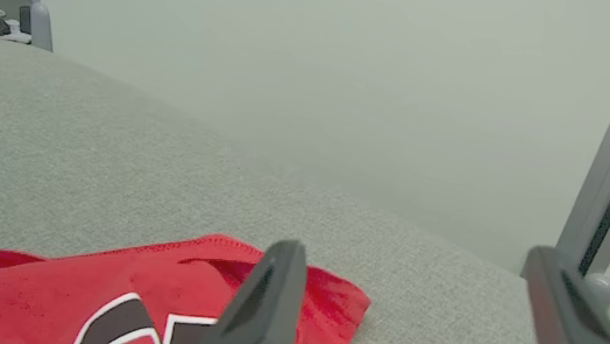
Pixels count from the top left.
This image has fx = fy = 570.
**What distance separates point (x=49, y=107) from the camera, in cm?**
48.3 cm.

**What distance separates point (x=361, y=190) from the camera, in cm?**
77.6 cm.

**What distance separates point (x=259, y=41) from the camera, in cm?**
81.7 cm.

**What distance separates point (x=82, y=121) from the camera, in cm?**
46.8 cm.

**What distance separates point (x=564, y=293) from the camera, in cm?**
8.5 cm.

**What distance separates point (x=120, y=29) from the camera, in cm?**
99.8 cm.

**I want to know how far point (x=307, y=43) is from the camera. [cm]**
76.4 cm.

